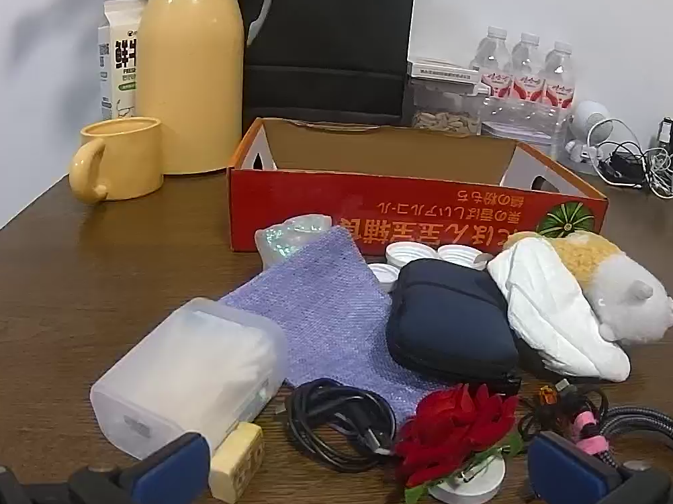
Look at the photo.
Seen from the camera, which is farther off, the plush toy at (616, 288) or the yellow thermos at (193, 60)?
the yellow thermos
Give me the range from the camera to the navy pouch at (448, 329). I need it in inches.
10.3 inches
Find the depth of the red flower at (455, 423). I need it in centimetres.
19.4 centimetres
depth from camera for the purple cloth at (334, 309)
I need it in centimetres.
30.5 centimetres
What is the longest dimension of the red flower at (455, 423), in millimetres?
50 millimetres
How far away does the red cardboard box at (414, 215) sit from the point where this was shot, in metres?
0.397 metres
